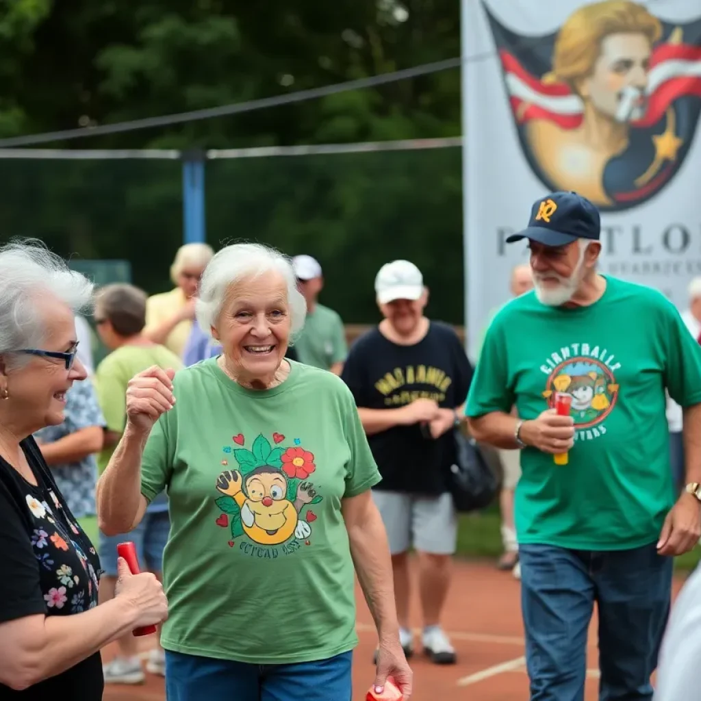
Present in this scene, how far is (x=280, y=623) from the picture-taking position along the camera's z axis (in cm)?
363

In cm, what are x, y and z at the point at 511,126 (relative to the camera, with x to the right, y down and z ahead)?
(114, -158, 980)

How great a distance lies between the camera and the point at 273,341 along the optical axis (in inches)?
146

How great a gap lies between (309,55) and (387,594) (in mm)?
16873

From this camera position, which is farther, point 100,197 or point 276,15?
point 276,15

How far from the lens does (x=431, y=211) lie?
12.9 meters

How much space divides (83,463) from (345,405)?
8.30 ft

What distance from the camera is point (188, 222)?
35.8ft

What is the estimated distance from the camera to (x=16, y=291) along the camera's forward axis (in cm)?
292

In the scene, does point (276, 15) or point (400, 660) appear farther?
point (276, 15)

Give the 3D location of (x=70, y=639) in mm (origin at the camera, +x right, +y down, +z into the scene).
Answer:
(-559, 577, 2773)

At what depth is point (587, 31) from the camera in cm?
949

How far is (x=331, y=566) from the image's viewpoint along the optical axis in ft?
12.2

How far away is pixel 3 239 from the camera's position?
1310 centimetres

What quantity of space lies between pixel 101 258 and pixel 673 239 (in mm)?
5805

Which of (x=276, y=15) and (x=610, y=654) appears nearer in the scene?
(x=610, y=654)

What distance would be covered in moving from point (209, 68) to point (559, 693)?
48.7 ft

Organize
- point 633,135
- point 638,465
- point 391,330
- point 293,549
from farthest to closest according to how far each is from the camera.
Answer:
point 633,135 > point 391,330 > point 638,465 > point 293,549

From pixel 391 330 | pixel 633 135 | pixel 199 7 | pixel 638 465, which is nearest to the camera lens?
pixel 638 465

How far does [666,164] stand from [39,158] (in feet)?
18.0

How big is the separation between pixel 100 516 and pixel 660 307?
2085 mm

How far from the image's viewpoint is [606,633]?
4.73 m

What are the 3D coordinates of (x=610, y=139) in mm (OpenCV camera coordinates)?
(1787, -1452, 9539)
